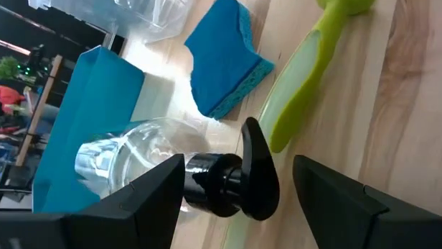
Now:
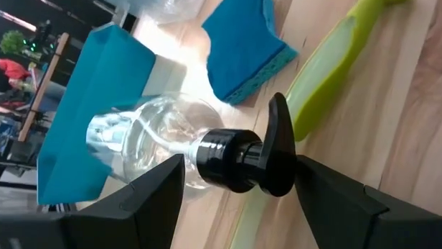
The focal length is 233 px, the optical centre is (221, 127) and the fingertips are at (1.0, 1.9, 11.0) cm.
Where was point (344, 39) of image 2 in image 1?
[311, 53]
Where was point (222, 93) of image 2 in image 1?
[205, 109]
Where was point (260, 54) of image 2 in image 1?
[238, 69]
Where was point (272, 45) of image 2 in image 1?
[249, 60]
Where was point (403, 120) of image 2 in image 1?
[373, 125]
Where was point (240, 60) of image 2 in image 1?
[221, 76]
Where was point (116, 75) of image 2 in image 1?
[106, 96]
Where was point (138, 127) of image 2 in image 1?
[125, 152]
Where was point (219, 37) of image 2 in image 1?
[201, 55]
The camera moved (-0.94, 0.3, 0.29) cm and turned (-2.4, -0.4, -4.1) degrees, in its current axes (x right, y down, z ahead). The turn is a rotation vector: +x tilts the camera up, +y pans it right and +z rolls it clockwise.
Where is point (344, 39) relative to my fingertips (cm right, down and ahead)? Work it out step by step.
In image 1: (311, 53)
Lens distortion: small
Corrected for the turn = (311, 53) rotated by (2.4, 0.4, 4.1) degrees = (320, 49)
Disparity in x = 320 - 344 = -24 px
Pixels from centre = 320 - 221 = 99 px
Depth = (focal length · move right - pixels from centre · move ahead) / disparity = (233 · (-0.94) - 99 · 0.29) / (-24) = (-219.02 - 28.71) / (-24) = -247.73 / (-24) = 10.3 cm
Right of the camera = (x - centre x) · depth / focal length = (344 - 221) · 10.3 / 233 = 5.4 cm
Down from the camera = (y - centre y) · depth / focal length = (39 - 127) · 10.3 / 233 = -3.9 cm
Offset = (right, down, depth) - fingertips = (5.4, -3.9, 10.3) - (1.0, 1.9, 11.0) = (4.4, -5.8, -0.7) cm
Between the fingers? no
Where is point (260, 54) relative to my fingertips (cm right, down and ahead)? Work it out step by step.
In image 1: (238, 69)
Lens distortion: small
Corrected for the turn = (238, 69) rotated by (2.4, 0.4, 4.1) degrees = (244, 60)
Disparity in x = 244 - 260 = -16 px
Pixels from centre = 244 - 221 = 23 px
Depth = (focal length · move right - pixels from centre · move ahead) / disparity = (233 · (-0.94) - 23 · 0.29) / (-16) = (-219.02 - 6.67) / (-16) = -225.69 / (-16) = 14.1 cm
Right of the camera = (x - centre x) · depth / focal length = (260 - 221) · 14.1 / 233 = 2.4 cm
Down from the camera = (y - centre y) · depth / focal length = (54 - 127) · 14.1 / 233 = -4.4 cm
Offset = (right, down, depth) - fingertips = (2.4, -4.4, 14.1) - (1.0, 1.9, 11.0) = (1.4, -6.3, 3.1) cm
Between the fingers? no
